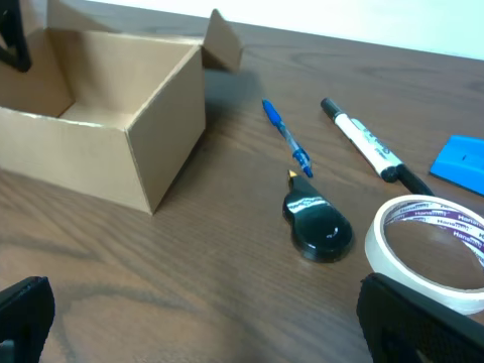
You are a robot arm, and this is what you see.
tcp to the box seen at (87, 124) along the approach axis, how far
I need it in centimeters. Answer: About 16.0 centimeters along the axis.
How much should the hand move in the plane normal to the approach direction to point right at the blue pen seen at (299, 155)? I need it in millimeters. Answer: The in-plane displacement from the gripper axis to the blue pen seen at (299, 155) amounts to 98 millimeters to the right and 44 millimeters down.
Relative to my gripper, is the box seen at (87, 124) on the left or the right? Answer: My answer: left.
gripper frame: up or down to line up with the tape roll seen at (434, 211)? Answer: To aim directly at the tape roll seen at (434, 211), the end effector must shift, in its own frame, down.
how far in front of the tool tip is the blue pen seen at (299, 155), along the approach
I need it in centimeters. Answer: Looks like 24.1 centimeters.
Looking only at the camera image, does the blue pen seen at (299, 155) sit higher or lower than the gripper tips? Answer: In the camera image, the blue pen seen at (299, 155) appears higher than the gripper tips.
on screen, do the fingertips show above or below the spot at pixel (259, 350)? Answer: In the image, the fingertips are above the spot at pixel (259, 350).
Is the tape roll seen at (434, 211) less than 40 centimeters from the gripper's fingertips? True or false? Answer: True.
